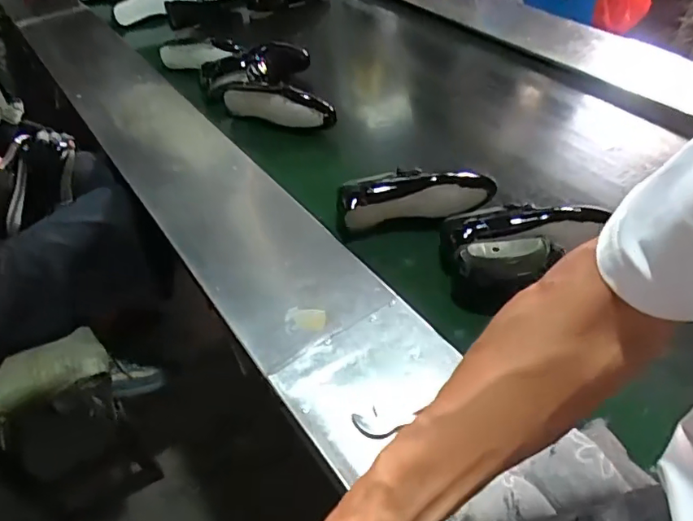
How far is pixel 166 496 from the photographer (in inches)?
52.51

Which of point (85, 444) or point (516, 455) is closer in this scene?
point (516, 455)

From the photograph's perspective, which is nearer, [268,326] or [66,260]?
[268,326]

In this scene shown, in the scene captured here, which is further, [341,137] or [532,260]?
[341,137]

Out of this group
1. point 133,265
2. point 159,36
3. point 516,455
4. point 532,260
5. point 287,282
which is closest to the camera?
point 516,455

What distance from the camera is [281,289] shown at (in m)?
0.847

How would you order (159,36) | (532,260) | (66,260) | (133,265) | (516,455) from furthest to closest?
(159,36) → (133,265) → (66,260) → (532,260) → (516,455)

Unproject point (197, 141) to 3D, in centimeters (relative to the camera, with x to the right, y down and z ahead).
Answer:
(-32.7, -26.1, 118.3)

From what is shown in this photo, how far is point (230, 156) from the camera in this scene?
108.7 cm

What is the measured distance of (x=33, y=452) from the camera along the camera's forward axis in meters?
1.156

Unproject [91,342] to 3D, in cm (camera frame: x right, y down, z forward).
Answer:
(-49.1, 15.7, 103.9)

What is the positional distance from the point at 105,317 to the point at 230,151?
441mm

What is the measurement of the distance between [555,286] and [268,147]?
96.5 cm

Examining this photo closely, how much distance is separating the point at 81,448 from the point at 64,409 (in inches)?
4.31

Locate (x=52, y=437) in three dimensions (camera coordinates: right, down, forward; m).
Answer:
(-0.640, 0.385, 1.173)

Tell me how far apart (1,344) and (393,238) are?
75.8 centimetres

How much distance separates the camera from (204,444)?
1.356m

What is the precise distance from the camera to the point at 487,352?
1.161ft

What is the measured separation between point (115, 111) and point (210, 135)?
324mm

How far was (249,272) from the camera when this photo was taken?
0.860 m

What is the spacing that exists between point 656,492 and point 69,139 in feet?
3.507

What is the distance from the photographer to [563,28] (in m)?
1.446

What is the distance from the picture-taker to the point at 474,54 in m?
1.276
